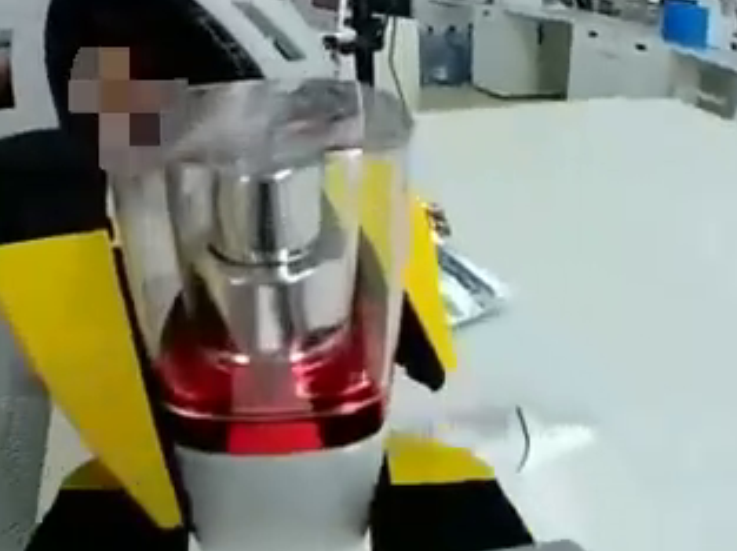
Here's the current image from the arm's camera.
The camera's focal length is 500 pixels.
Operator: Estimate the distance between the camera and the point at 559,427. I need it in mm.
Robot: approximately 259 mm
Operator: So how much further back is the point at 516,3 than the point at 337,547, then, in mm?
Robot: approximately 3215 mm
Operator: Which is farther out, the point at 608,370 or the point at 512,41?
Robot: the point at 512,41
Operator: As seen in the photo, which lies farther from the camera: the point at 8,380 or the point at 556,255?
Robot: the point at 556,255
